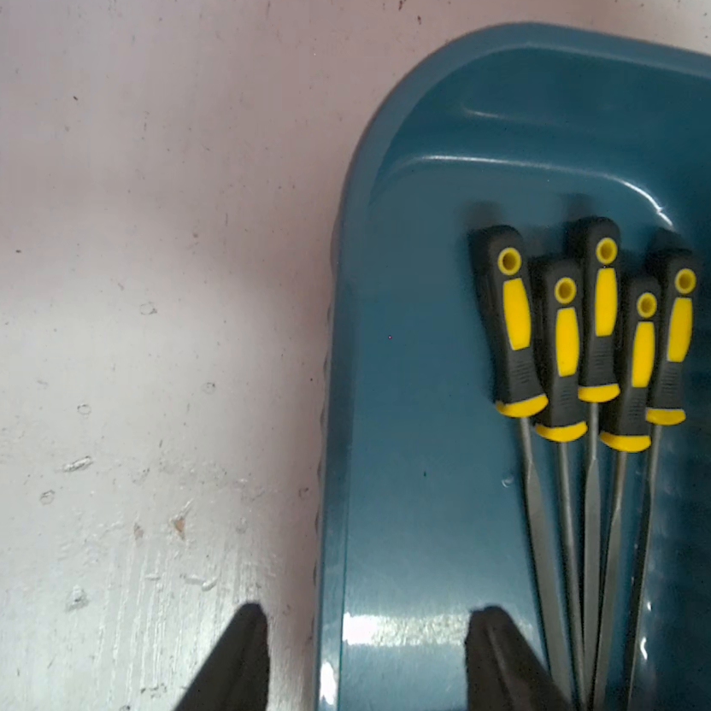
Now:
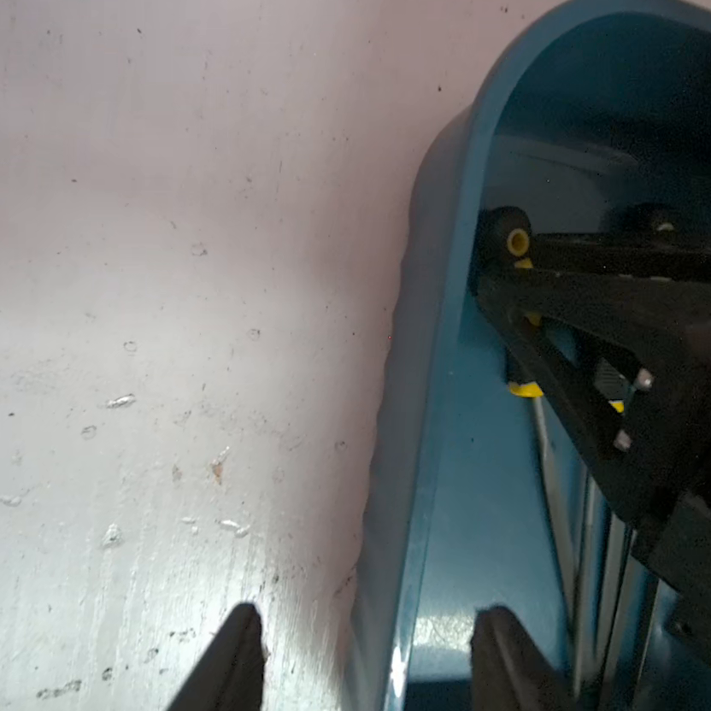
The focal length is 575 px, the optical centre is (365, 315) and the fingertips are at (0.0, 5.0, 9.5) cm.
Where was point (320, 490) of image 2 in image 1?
[286, 539]
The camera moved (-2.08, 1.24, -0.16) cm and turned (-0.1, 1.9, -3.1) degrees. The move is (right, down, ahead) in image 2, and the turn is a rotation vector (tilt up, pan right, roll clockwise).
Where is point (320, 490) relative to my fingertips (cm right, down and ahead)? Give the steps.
Match in image 1: (286, 539)
Lens distortion: small
Corrected for the turn = (286, 539) rotated by (0.1, -1.9, 3.1) degrees = (254, 534)
Disparity in x = 254 − 320 = -66 px
Pixels from centre = 254 − 365 = -111 px
Depth = (focal length × move right − pixels from centre × move ahead) / disparity = (575 × (-2.08) − (-111) × (-0.16)) / (-66) = (-1196 − 17.76) / (-66) = -1213.76 / (-66) = 18.4 cm
Right of the camera ≈ -1.4 cm
Down from the camera ≈ 5.3 cm
From the fingertips = (right, down, depth) − fingertips = (-1.4, 5.3, 18.4) − (0.0, 5.0, 9.5) = (-1.4, 0.3, 8.9) cm
Between the fingers? no
